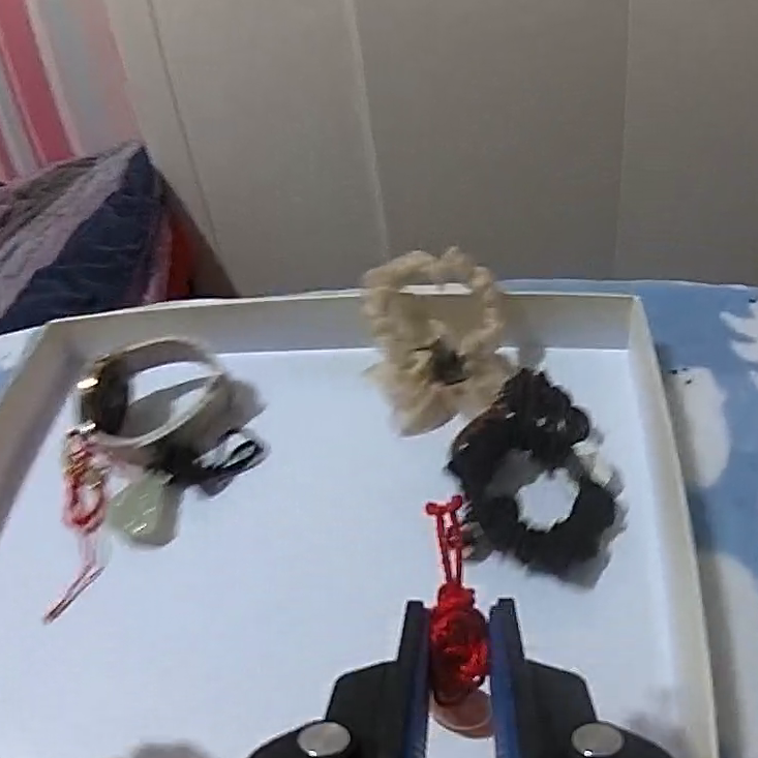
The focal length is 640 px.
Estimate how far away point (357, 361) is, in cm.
31.9
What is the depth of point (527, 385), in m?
0.272
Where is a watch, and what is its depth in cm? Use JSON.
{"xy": [105, 386], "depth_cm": 27.6}
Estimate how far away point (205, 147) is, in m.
0.923
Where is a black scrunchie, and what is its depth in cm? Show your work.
Location: (532, 419)
Edge pixels: (476, 418), (602, 544)
Apparent size = √((602 - 476)² + (544 - 418)²) = 178 px
Physical size ≈ 7.1 cm
Depth = focal length · physical size / apparent size = 640 · 7.1 / 178 = 25.5 cm
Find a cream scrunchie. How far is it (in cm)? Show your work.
Location: (440, 372)
Edge pixels: (419, 252), (451, 418)
Apparent size = √((451 - 419)² + (418 - 252)²) = 169 px
Physical size ≈ 8.1 cm
Depth = focal length · physical size / apparent size = 640 · 8.1 / 169 = 30.7 cm
